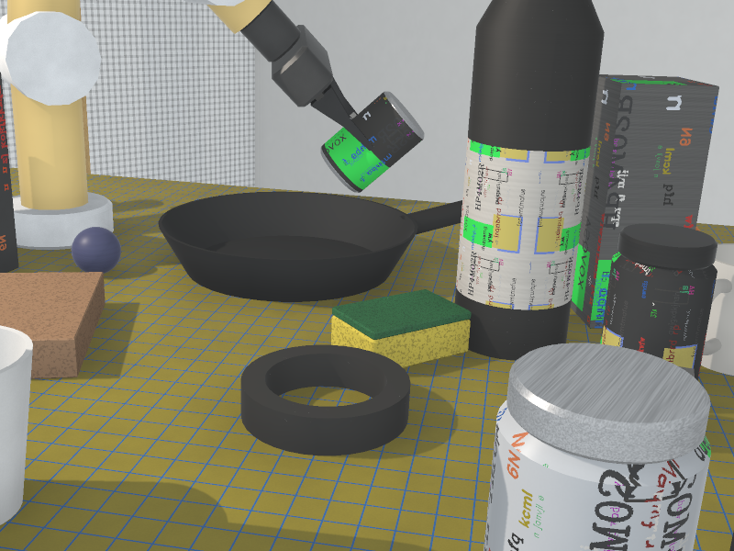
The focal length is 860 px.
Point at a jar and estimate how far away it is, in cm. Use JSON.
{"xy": [597, 453], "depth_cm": 27.8}
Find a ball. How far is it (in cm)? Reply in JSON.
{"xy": [96, 250], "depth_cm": 75.5}
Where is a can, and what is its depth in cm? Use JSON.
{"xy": [384, 139], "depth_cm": 101.4}
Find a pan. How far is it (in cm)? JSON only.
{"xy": [294, 238], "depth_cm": 90.1}
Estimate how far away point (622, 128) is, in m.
0.650
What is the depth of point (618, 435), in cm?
27.5
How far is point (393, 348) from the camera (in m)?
0.601
